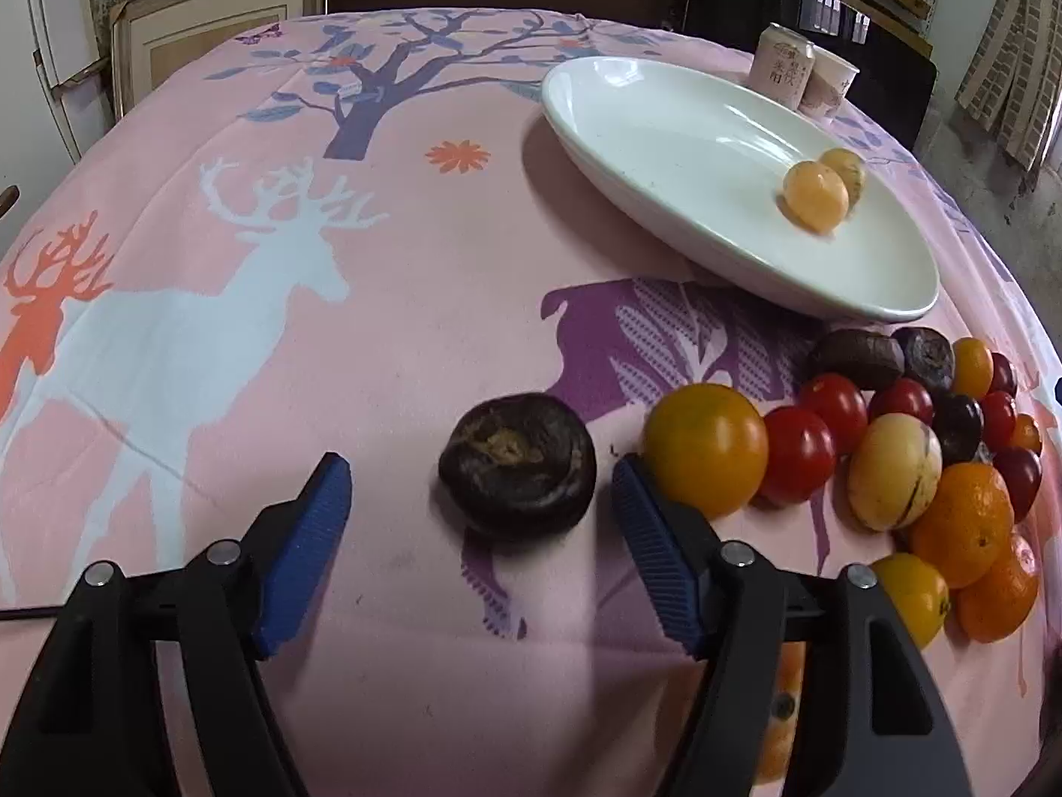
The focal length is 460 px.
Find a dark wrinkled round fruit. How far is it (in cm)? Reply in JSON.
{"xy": [518, 460], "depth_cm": 10.8}
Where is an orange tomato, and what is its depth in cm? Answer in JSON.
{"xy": [706, 436], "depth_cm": 10.0}
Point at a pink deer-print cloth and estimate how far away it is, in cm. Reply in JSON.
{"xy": [347, 225], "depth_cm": 18.8}
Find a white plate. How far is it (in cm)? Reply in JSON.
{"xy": [694, 154], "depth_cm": 24.4}
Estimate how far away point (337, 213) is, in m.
0.194
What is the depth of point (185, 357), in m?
0.138
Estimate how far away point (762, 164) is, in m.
0.253
